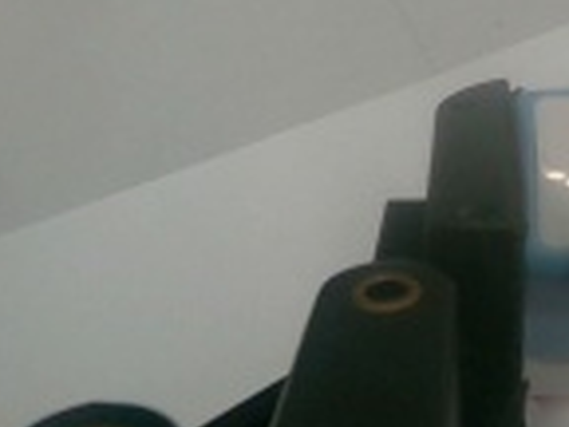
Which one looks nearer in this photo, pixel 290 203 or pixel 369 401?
pixel 369 401

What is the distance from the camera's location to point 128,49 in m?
0.18

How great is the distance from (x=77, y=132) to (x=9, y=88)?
0.02 m

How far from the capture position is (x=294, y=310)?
0.473 ft

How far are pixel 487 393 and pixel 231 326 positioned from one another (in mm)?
75

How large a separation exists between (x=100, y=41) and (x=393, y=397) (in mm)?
138

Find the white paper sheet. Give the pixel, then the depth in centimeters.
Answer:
(175, 290), 15.1 centimeters

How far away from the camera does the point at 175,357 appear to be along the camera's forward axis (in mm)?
146

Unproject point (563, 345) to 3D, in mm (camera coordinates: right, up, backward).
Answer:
(31, -15, -94)

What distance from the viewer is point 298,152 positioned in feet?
0.52

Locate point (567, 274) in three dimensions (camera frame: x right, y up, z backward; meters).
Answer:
(0.027, -0.006, -0.081)

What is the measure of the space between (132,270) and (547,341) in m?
0.08

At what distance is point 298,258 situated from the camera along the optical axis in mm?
148

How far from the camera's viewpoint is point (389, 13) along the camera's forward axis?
0.548 ft

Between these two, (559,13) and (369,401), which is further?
(559,13)

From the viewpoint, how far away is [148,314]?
0.495 ft

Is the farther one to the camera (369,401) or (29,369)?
(29,369)

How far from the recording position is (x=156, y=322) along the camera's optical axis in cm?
15.0
